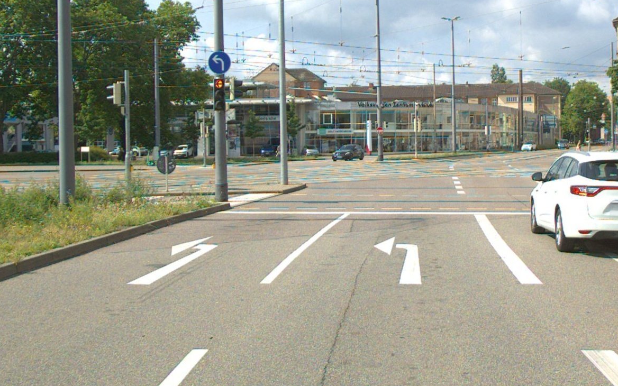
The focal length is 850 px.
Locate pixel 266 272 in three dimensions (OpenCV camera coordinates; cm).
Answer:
(-50, 90, 1033)

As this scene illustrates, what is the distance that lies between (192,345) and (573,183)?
7.01 metres

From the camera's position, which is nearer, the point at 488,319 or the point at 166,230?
the point at 488,319

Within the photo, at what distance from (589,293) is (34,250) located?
22.5ft

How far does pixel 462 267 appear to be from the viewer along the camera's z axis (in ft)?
34.9

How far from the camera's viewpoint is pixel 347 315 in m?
7.71

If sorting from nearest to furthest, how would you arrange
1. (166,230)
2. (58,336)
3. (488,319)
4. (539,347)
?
(539,347) → (58,336) → (488,319) → (166,230)

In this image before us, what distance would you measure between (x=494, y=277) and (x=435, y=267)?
101 cm

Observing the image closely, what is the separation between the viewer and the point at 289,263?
434 inches

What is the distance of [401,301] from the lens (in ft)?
27.8

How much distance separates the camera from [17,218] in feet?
50.8

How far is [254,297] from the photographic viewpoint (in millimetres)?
8621

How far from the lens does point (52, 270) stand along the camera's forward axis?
10652 millimetres

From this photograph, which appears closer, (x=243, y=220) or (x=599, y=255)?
(x=599, y=255)

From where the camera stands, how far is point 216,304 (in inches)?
332

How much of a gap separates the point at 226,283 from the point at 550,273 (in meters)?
3.84

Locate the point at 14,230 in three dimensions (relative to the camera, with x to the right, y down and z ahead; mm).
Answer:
(-4735, 561, 14381)

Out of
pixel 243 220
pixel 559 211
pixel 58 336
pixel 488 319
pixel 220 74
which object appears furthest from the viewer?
pixel 220 74

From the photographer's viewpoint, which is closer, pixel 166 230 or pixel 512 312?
pixel 512 312

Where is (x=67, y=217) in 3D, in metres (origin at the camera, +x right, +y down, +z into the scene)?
(-4.01, 0.37, 14.79)

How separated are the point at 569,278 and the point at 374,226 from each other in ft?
22.2

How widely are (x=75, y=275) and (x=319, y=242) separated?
4318 mm

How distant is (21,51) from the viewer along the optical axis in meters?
77.8
